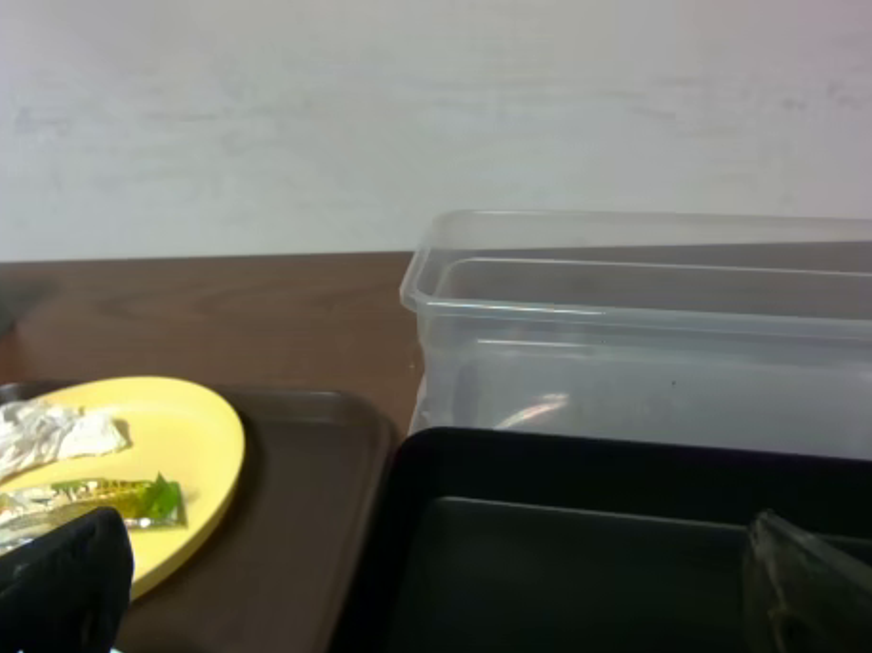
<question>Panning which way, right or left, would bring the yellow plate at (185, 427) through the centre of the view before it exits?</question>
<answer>left</answer>
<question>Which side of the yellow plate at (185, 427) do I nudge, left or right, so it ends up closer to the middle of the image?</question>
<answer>left</answer>
